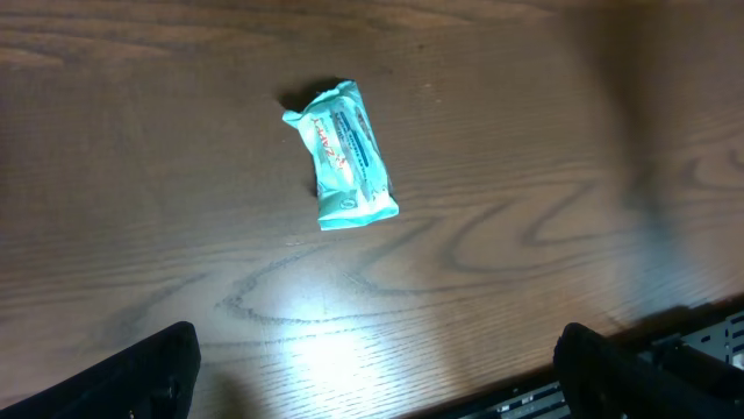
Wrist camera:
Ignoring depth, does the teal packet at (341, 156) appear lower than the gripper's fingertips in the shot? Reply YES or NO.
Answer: NO.
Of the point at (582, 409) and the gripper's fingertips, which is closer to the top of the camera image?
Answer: The gripper's fingertips.
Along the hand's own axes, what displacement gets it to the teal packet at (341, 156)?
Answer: Left by 1.1 inches, then down by 0.9 inches, then forward by 8.7 inches.
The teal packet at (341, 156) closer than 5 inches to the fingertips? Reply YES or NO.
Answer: NO.
